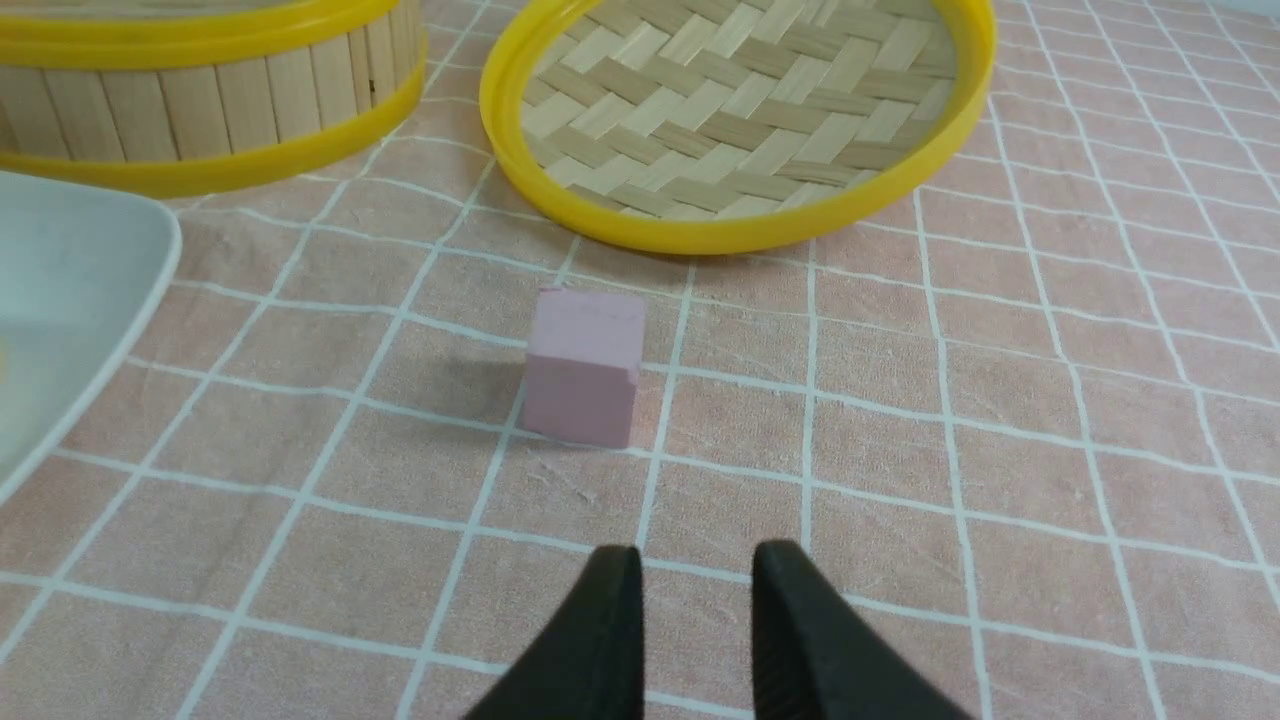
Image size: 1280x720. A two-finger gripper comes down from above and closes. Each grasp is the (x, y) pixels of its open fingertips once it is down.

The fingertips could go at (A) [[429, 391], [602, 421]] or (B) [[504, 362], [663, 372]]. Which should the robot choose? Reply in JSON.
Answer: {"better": "B", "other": "finger_hits_object"}

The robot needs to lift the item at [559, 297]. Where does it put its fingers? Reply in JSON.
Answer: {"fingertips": [[498, 376], [667, 398]]}

